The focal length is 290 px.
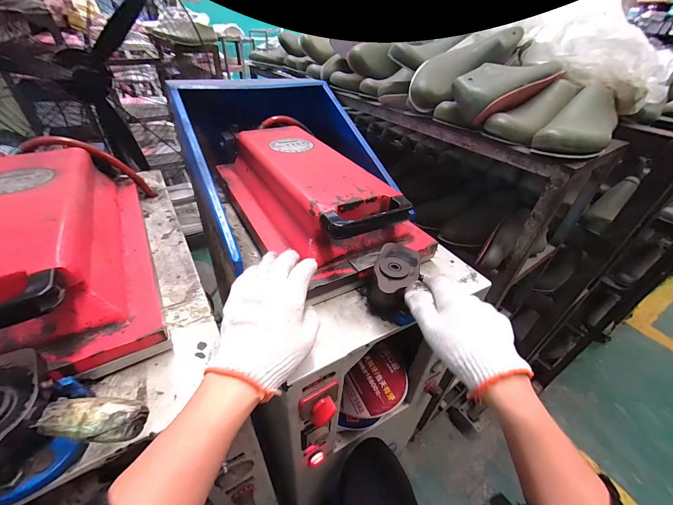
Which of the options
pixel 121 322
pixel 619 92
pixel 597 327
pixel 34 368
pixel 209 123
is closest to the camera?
pixel 34 368

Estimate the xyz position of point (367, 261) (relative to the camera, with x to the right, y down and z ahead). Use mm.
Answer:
(51, 14, 470)

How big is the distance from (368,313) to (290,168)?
293 millimetres

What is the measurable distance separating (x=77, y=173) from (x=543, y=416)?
0.732 m

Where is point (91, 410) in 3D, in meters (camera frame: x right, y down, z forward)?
(-0.214, 0.139, 0.256)

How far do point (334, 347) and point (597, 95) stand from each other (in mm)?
602

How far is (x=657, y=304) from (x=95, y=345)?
2.631 m

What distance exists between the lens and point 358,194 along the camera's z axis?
46.7 cm

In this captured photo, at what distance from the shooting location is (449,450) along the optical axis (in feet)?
3.405

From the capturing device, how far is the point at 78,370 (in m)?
0.320

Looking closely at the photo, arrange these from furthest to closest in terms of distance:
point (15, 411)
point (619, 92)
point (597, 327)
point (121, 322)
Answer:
1. point (597, 327)
2. point (619, 92)
3. point (121, 322)
4. point (15, 411)

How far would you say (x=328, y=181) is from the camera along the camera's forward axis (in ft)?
1.637

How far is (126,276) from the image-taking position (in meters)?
0.422

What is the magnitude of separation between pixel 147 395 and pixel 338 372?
0.234 metres

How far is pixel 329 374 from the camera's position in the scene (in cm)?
40.0

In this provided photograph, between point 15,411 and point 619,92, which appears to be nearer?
point 15,411

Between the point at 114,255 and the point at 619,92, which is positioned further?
the point at 619,92

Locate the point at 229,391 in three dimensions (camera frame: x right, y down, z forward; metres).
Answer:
(-0.089, 0.116, 0.244)

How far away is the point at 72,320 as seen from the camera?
0.337m

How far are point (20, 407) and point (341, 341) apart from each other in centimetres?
32.4

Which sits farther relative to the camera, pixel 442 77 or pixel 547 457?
pixel 442 77

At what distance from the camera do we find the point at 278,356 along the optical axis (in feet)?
0.902

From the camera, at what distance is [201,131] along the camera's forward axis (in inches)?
31.30
